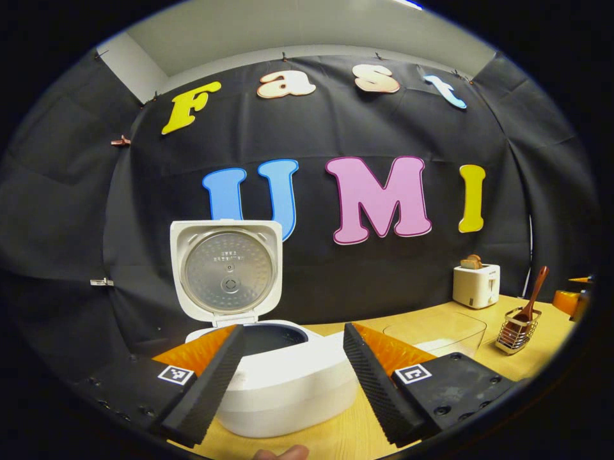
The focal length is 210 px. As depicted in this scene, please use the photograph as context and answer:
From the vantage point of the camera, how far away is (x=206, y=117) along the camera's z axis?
61.7 cm

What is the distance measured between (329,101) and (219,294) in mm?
778

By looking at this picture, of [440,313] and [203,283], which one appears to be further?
[440,313]

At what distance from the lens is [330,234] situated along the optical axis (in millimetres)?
625

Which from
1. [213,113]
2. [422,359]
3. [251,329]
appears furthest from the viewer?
[213,113]

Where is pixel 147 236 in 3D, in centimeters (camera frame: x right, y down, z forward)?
(-62.6, 2.3, 62.9)

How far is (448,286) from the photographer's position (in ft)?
2.061

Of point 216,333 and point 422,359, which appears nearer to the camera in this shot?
point 422,359

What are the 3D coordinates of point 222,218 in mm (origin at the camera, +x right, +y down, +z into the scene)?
(-268, -43, 616)

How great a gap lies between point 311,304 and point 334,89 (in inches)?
35.84

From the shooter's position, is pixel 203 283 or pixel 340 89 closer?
pixel 203 283

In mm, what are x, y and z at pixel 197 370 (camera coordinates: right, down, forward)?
(-54, 80, 68)

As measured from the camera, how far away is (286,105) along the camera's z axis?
2.021 feet

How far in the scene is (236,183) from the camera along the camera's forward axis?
0.612 m

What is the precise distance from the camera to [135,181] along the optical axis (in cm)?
61.9

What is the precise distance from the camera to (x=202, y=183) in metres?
0.619

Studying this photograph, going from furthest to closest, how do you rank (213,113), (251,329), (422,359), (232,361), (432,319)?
(213,113) > (432,319) > (251,329) > (232,361) > (422,359)

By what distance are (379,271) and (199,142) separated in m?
0.825

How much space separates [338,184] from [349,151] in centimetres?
13.9

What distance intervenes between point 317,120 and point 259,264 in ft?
1.850

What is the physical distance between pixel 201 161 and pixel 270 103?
13.85 inches

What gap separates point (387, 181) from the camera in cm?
60.1

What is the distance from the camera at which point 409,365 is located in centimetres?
7.4
